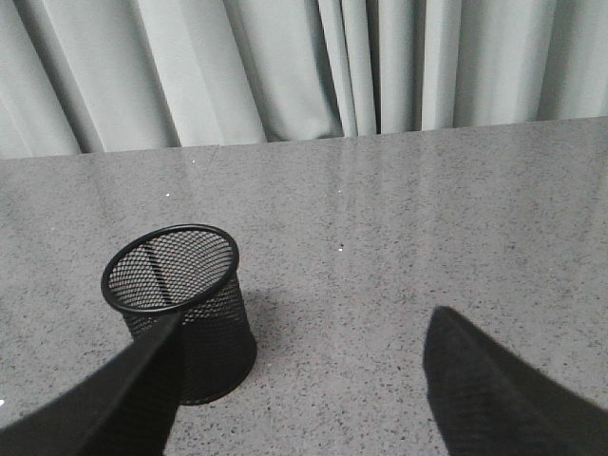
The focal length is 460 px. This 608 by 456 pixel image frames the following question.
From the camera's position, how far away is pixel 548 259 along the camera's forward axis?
1.359ft

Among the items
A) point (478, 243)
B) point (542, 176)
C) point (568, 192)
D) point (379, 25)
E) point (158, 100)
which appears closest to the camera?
point (478, 243)

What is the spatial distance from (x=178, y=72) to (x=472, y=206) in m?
0.42

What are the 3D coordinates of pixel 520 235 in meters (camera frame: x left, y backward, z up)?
(-0.203, -0.447, -0.016)

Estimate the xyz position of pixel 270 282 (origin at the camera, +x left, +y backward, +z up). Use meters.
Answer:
(0.034, -0.427, -0.059)

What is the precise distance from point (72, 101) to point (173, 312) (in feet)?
1.75

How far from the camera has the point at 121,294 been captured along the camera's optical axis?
1.024 ft

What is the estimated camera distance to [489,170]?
552 millimetres

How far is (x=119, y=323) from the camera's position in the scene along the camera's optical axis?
0.40 metres

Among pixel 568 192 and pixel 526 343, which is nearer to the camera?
pixel 526 343

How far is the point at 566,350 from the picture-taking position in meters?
0.34

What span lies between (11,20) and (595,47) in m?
0.77

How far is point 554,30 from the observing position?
626 millimetres

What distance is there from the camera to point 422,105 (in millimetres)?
691

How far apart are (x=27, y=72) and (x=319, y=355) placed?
570mm

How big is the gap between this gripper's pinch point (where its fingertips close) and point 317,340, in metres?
0.26

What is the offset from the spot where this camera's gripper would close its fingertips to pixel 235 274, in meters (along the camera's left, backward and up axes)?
(0.050, -0.197, -0.006)

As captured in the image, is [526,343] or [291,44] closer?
[526,343]

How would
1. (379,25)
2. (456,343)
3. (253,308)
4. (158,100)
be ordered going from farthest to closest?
(158,100) → (379,25) → (253,308) → (456,343)

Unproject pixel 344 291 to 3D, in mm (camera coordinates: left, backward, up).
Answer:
(-32, -408, -64)

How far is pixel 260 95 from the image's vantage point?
0.68m

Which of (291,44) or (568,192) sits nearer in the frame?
(568,192)

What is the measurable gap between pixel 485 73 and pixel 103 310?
1.884 feet

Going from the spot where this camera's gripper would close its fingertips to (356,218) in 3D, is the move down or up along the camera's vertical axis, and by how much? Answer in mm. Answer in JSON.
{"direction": "up", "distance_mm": 31}

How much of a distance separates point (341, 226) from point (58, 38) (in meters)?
0.45

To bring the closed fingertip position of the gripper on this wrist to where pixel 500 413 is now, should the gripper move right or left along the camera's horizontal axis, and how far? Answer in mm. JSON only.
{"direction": "right", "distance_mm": 30}

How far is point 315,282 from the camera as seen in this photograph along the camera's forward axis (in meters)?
0.42
